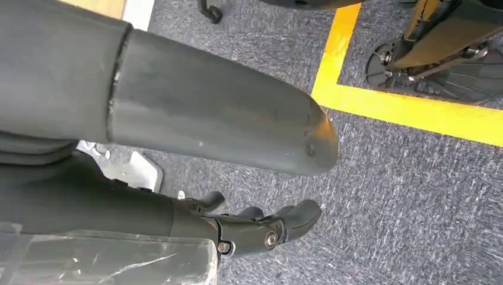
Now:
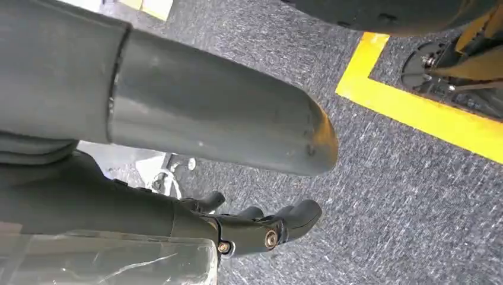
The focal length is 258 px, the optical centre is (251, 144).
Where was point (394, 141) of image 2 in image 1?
[372, 137]
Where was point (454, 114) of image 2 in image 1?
[419, 103]
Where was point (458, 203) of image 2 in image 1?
[441, 184]
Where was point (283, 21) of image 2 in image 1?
[251, 46]
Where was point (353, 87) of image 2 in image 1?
[325, 94]
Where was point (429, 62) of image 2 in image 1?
[387, 59]
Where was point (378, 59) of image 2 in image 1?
[343, 66]
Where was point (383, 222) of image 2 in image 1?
[378, 217]
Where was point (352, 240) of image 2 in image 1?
[351, 241]
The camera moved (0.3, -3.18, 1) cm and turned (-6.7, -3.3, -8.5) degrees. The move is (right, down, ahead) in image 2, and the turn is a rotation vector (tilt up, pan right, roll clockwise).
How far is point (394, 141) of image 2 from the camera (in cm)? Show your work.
Match in image 1: (372, 137)
Lens distortion: small
With the camera's turn undone = (372, 137) rotated by (6.7, 3.3, 8.5) degrees = (393, 126)
Disparity in y = 126 − 141 = -15 px
Pixels from centre = 126 − 144 = -18 px
Depth = (focal length × move down − pixels from centre × move ahead) ÷ disparity = (258 × (-3.18) − (-18) × 1) ÷ (-15) = (-820.44 − (-18)) ÷ (-15) = -802.44 ÷ (-15) = 53.5 cm
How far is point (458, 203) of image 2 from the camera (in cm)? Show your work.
Match in image 1: (441, 184)
Lens distortion: small
With the camera's turn undone = (441, 184) rotated by (6.7, 3.3, 8.5) degrees = (455, 184)
Disparity in y = 184 − 203 = -19 px
Pixels from centre = 184 − 144 = 40 px
Depth = (focal length × move down − pixels from centre × move ahead) ÷ disparity = (258 × (-3.18) − 40 × 1) ÷ (-19) = (-820.44 − 40) ÷ (-19) = -860.44 ÷ (-19) = 45.3 cm
